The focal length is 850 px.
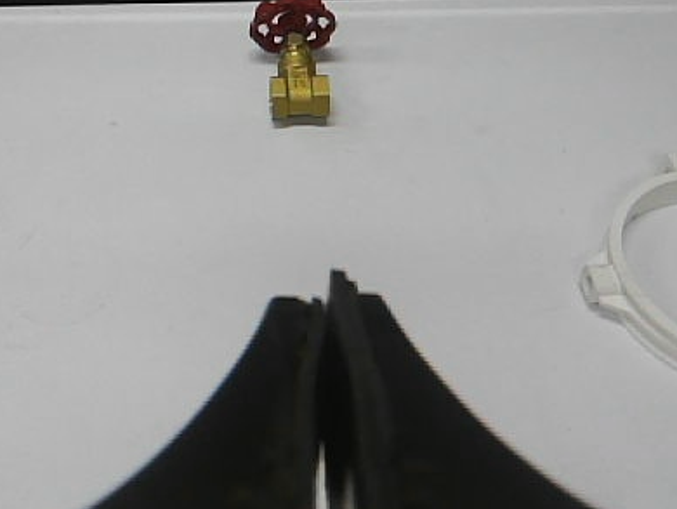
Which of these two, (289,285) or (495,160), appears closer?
(289,285)

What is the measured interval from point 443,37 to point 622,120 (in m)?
0.123

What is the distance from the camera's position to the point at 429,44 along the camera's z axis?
53.4cm

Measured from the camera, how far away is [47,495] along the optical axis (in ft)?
1.134

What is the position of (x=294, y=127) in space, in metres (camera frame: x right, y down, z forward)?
(-0.025, -0.073, 0.484)

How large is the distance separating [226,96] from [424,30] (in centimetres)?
14.0

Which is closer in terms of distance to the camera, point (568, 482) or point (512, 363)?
point (568, 482)

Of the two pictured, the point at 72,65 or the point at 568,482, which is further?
the point at 72,65

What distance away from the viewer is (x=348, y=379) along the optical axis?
101mm

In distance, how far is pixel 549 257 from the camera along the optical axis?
431 millimetres

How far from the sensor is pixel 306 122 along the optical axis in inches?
19.18

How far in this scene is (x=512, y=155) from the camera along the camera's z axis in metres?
0.476

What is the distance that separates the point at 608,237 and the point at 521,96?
0.410 ft

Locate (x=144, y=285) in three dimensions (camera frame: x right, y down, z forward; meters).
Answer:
(-0.093, 0.015, 0.410)

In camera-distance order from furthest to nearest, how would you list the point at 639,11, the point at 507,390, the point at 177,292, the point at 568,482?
the point at 639,11 → the point at 177,292 → the point at 507,390 → the point at 568,482

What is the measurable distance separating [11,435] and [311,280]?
0.482ft

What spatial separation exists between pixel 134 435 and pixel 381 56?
27.9 cm

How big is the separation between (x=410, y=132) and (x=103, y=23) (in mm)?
216

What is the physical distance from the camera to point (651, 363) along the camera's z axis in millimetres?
395

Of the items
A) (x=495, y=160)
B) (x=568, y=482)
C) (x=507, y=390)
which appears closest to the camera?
(x=568, y=482)

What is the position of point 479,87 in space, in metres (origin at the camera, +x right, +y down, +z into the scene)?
(0.086, -0.101, 0.510)

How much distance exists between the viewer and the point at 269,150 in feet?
1.545

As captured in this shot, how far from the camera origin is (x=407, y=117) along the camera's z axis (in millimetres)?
492
